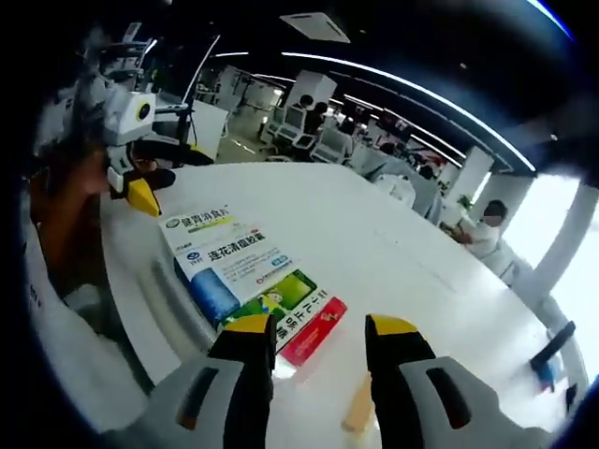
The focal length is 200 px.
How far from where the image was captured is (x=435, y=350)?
259 millimetres

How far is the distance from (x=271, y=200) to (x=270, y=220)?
87 mm

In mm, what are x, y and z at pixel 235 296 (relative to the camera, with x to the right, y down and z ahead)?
(-75, 62, 160)

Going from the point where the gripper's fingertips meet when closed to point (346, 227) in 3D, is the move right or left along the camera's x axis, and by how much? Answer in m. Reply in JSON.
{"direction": "right", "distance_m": 0.060}

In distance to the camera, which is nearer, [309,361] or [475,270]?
[309,361]

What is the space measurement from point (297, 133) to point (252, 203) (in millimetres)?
2617

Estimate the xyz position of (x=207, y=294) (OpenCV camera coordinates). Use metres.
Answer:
(-0.098, 0.058, 0.148)

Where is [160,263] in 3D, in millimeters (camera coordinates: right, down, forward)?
(-212, 47, 200)

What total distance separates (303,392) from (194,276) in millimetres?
162

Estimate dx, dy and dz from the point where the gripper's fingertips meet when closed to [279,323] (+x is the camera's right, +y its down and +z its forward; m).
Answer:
(-0.047, 0.031, 0.035)

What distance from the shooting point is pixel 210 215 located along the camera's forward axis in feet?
0.753

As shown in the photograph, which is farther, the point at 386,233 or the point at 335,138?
the point at 335,138

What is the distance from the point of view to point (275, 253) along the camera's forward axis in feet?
0.752

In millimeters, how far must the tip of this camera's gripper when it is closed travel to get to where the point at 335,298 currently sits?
98

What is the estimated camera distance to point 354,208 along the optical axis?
648 millimetres

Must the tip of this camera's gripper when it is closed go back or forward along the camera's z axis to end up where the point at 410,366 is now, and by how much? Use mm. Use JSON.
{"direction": "back", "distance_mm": 72}

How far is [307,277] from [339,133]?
2877 mm

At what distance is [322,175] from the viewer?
820 mm

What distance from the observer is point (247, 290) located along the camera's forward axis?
172 mm

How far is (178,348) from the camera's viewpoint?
136mm

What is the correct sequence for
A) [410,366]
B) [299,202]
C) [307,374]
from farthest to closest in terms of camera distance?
[299,202] > [307,374] > [410,366]

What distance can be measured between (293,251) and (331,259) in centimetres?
7.6

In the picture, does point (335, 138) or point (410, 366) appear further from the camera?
point (335, 138)

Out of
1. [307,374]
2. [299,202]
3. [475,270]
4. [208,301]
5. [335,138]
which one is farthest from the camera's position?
[335,138]

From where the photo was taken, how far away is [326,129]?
107.73 inches

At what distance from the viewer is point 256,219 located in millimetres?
377

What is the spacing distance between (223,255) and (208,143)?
1.924 metres
